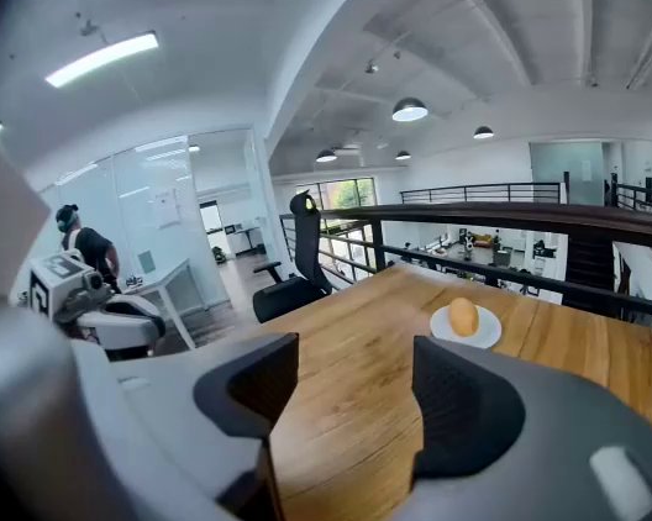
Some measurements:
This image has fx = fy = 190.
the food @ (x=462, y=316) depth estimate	0.31 m.
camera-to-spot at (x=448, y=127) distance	4.27 m.
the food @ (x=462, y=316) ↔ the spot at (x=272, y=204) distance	2.86 m.
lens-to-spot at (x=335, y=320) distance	0.52 m.
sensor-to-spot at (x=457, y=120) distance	3.92 m.
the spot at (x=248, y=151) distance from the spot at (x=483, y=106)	6.10 m.
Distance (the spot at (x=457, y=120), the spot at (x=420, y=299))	6.65 m.
